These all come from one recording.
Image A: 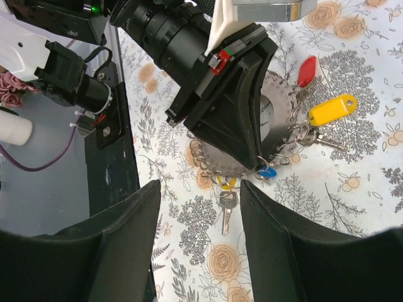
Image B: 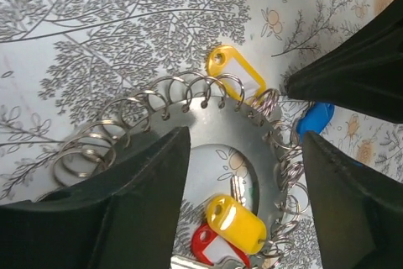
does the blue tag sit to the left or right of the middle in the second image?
right
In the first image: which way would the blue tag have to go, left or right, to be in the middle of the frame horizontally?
left
